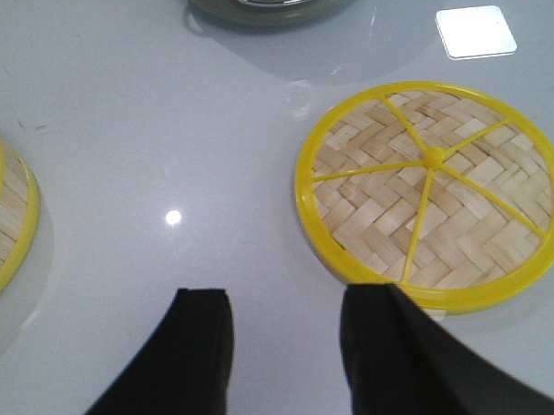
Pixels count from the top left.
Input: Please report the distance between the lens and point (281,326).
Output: 34.3 centimeters
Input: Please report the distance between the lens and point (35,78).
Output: 49.4 centimeters
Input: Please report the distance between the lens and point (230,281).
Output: 36.3 centimeters
